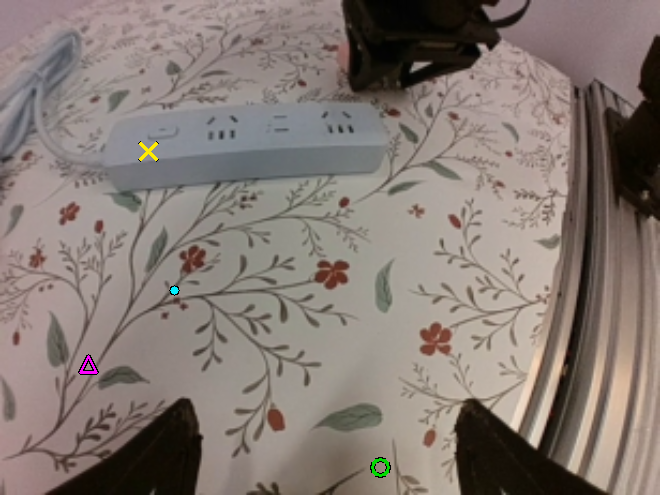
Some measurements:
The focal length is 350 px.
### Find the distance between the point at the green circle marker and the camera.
About 13.0 cm from the camera.

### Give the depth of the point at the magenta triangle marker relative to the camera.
Somewhere near 13.7 cm.

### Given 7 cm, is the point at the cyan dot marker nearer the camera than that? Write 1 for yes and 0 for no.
0

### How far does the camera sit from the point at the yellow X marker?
17.8 cm or so.

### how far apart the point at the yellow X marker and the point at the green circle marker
The distance is about 20.0 cm.

